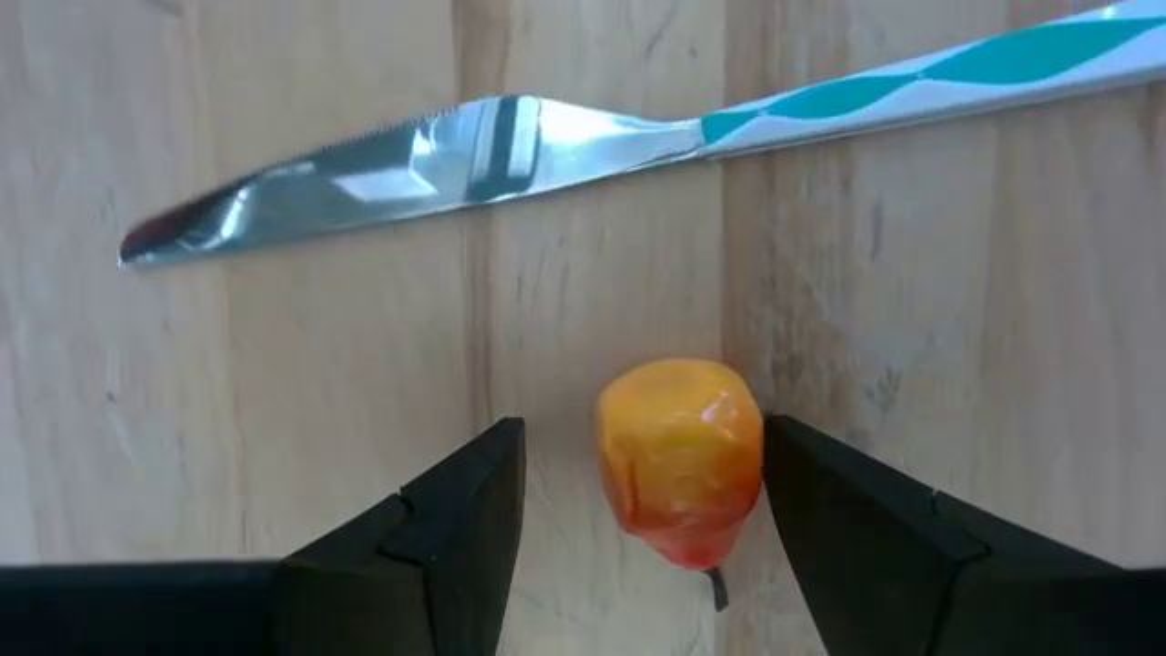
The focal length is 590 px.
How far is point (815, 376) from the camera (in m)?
0.107
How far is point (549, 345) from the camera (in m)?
0.109
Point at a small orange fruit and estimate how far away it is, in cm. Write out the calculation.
Position in the image: (678, 407)
Endpoints: (680, 359), (680, 563)
Apparent span = 563 − 359 = 204 px
Physical span ≈ 3.3 cm
Distance = focal length × physical span ÷ apparent span = 590 × 3.3 ÷ 204 = 9.5 cm
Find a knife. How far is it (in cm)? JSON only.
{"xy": [507, 146], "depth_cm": 10.3}
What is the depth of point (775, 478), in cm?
10.0
